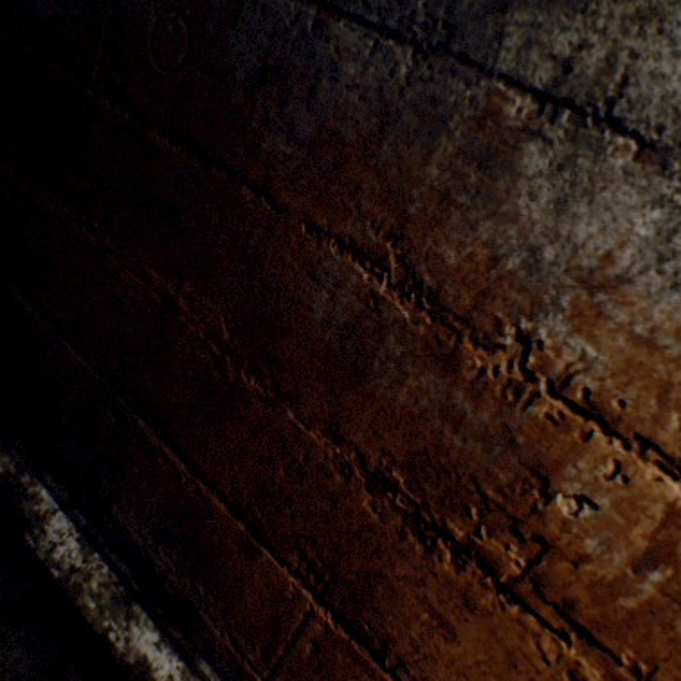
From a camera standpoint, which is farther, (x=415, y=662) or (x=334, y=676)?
(x=334, y=676)

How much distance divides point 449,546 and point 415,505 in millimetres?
84

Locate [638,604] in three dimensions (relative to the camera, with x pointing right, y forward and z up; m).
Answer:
(0.41, 0.86, -0.36)

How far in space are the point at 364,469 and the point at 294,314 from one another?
1.01ft

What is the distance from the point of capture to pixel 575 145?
0.75 m

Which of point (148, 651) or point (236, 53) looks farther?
point (148, 651)

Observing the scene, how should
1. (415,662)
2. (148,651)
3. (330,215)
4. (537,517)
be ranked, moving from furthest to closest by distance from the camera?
(148,651) > (415,662) > (330,215) > (537,517)

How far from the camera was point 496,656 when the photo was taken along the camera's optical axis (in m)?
1.00

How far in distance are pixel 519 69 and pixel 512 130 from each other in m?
0.08

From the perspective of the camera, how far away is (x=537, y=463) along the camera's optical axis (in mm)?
885

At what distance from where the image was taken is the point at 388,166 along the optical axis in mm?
897

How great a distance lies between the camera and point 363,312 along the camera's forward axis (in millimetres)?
985

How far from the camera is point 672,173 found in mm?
705

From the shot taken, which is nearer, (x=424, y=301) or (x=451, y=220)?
(x=451, y=220)

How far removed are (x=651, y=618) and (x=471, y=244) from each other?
576 millimetres

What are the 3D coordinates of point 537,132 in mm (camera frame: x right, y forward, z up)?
(264, 772, 284)

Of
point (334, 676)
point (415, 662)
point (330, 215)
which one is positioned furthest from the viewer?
point (334, 676)

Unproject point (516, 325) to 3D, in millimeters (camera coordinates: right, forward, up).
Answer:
(253, 851, 26)

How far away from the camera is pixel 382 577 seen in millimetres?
1095

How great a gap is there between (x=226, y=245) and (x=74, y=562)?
105 cm

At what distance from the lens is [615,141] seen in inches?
28.6

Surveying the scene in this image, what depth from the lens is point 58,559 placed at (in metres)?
1.61

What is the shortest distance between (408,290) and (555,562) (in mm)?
463
